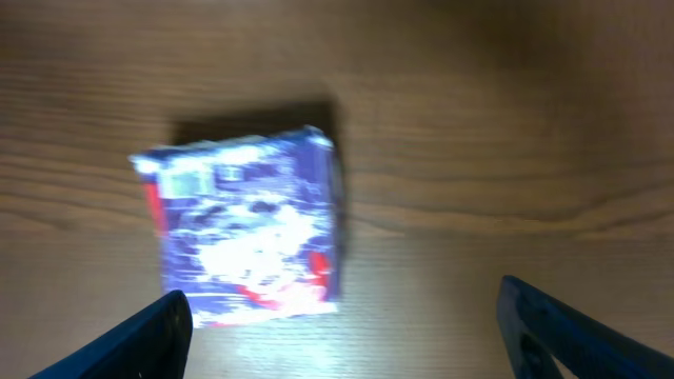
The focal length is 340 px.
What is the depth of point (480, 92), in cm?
26.3
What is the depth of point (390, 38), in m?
0.258
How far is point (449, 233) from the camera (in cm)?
28.0
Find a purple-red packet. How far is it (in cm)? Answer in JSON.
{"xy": [244, 191], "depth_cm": 21.6}
